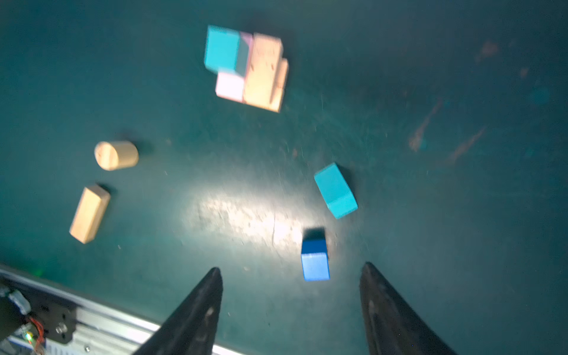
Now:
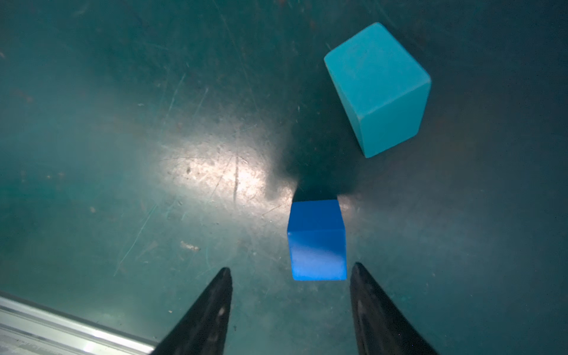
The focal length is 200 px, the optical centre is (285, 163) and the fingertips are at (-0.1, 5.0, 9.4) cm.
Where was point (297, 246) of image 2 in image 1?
[306, 262]
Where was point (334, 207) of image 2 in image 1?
[323, 243]
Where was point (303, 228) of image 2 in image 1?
[308, 253]
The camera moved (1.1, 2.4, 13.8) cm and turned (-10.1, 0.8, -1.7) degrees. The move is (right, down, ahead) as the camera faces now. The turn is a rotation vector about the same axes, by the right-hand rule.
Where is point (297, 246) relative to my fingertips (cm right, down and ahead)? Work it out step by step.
Same point in image 1: (306, 262)
Lens distortion: small, but non-square pixels can throw off triangulation
Depth by eye ≈ 10.5 cm
Right of the camera ≈ 0.6 cm
Down from the camera ≈ 4.1 cm
Offset = (right, down, depth) - fingertips = (0.6, 4.1, 10.5) - (-0.1, 5.0, 9.4) = (0.7, -0.9, 1.1) cm
Between the fingers? maybe
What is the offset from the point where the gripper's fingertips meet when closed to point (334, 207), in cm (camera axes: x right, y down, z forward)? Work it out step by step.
Same point in image 1: (323, 243)
Lens distortion: small
Corrected for the turn = (323, 243) rotated by (10.1, -0.8, 1.7) degrees = (316, 205)
Shift in x = 316 - 334 = -18 px
Pixels from centre = 316 - 285 = 31 px
Depth = (focal length · move right - pixels from centre · move ahead) / shift = (200 · 1.1 - 31 · 13.8) / (-18) = (220 - 427.8) / (-18) = -207.8 / (-18) = 11.5 cm
Right of the camera ≈ 2.8 cm
Down from the camera ≈ 2.4 cm
Offset = (right, down, depth) - fingertips = (2.8, 2.4, 11.5) - (-0.1, 5.0, 9.4) = (2.9, -2.6, 2.1) cm
Between the fingers? no
